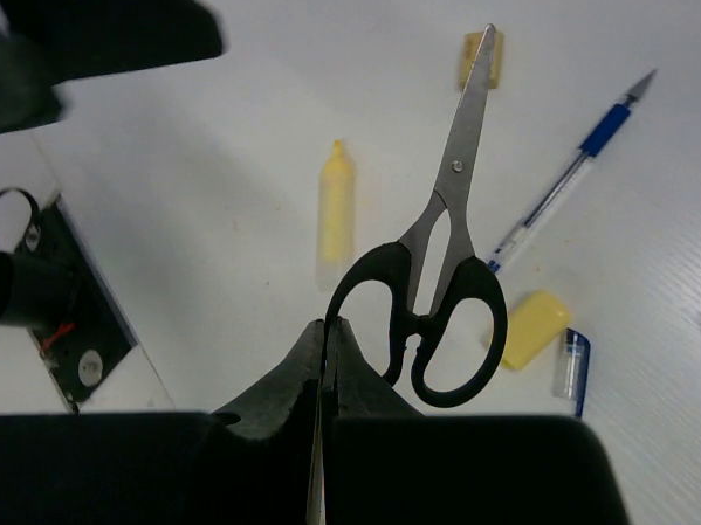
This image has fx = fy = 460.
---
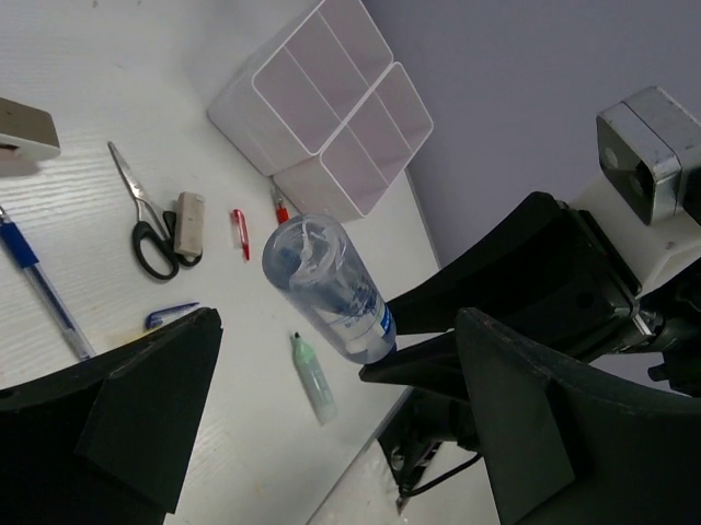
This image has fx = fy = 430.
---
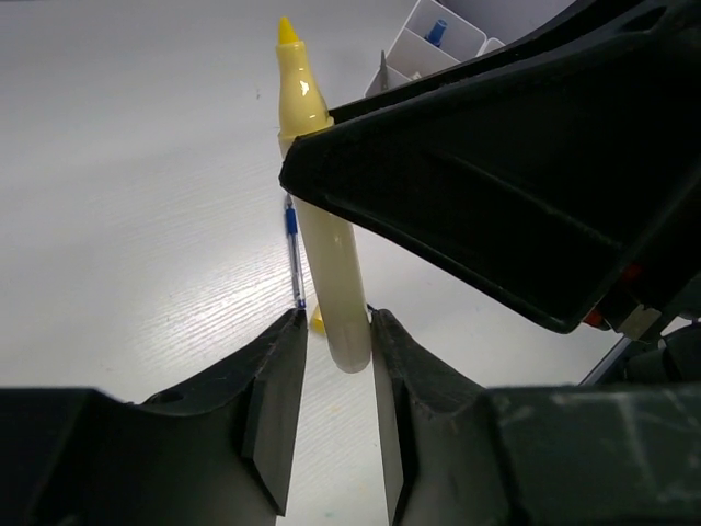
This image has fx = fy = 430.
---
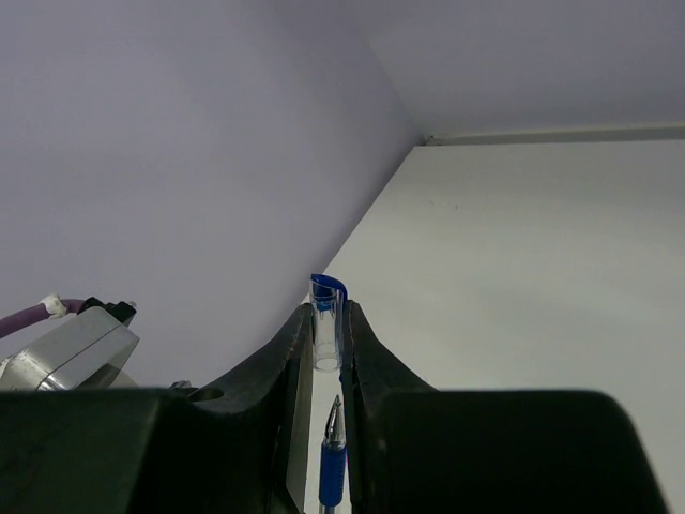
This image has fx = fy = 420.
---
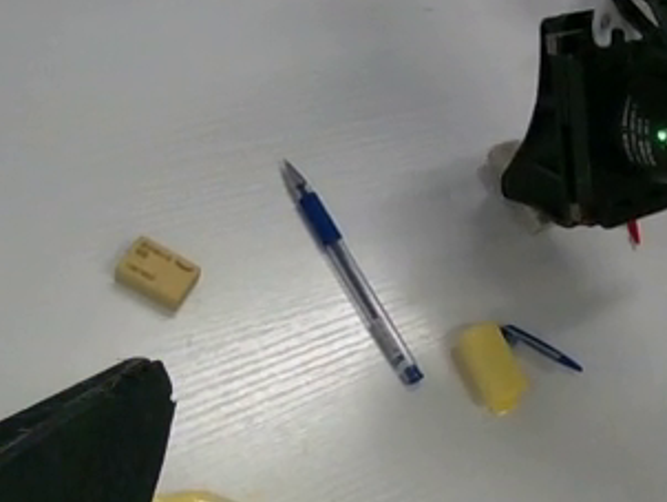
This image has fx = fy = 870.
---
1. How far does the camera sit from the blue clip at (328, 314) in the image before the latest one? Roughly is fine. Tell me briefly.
Around 15 centimeters.
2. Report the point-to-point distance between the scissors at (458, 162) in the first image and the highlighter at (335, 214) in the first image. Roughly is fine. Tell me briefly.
approx 17 centimeters
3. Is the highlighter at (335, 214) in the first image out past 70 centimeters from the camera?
No.
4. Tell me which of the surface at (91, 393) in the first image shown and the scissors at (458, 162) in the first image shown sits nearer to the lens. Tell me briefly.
The scissors at (458, 162) in the first image shown is nearer.
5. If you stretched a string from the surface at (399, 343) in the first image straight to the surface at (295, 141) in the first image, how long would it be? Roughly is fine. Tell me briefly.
Estimated: 23 centimeters.
